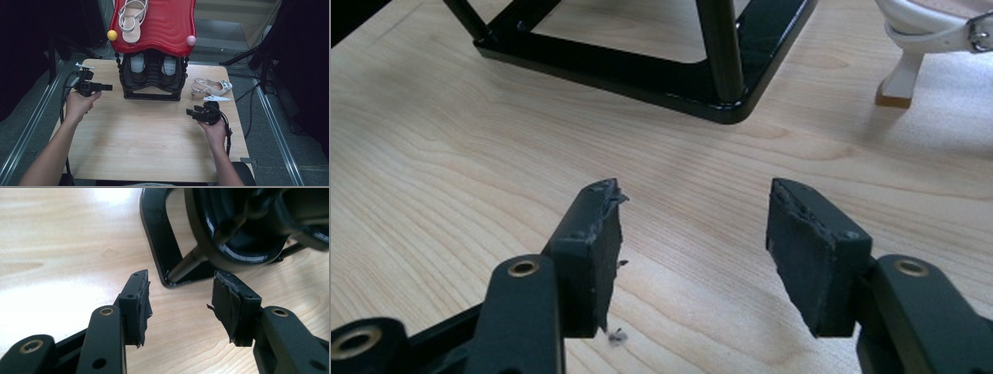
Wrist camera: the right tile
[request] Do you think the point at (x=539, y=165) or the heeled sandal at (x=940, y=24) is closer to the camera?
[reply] heeled sandal at (x=940, y=24)
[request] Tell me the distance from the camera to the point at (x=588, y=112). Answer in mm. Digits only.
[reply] 244
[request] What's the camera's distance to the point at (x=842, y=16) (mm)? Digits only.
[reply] 223
